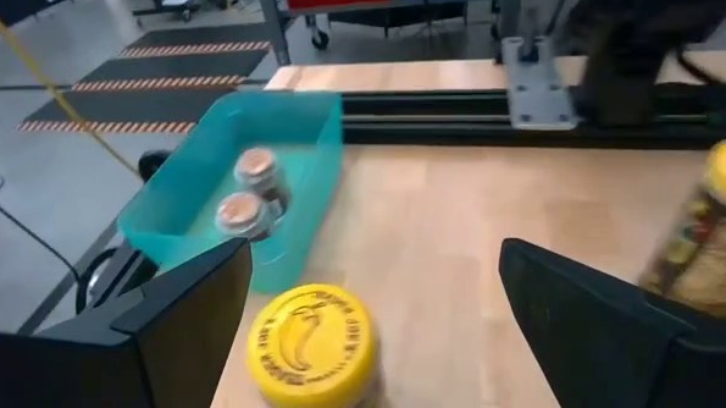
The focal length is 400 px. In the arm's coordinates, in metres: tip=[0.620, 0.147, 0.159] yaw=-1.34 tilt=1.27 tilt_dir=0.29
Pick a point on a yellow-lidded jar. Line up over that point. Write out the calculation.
Yellow-lidded jar: pixel (310, 342)
Going straight down, the gripper lands: below the picture
Error right in the picture ≈ -0.028 m
Error up in the picture ≈ 0.003 m
Picture right, in the arm's axes = (cos(yaw), sin(yaw)) = (cos(-1.34), sin(-1.34)) = (0.229, -0.973)
Picture up, in the arm's axes = (-sin(yaw), cos(yaw)) = (0.973, 0.229)
Move = error right × picture right + error up × picture up = -0.028 × (0.229, -0.973) + 0.003 × (0.973, 0.229) = (-0.003, 0.028) m
Goal = tip + move = (0.620, 0.147) + (-0.003, 0.028) = (0.617, 0.175) m
Distance to move = √((-0.003)² + 0.028²) = 0.028 m
Lined up before moving (within 0.02 m)? 0.028 ≥ 0.02, so no
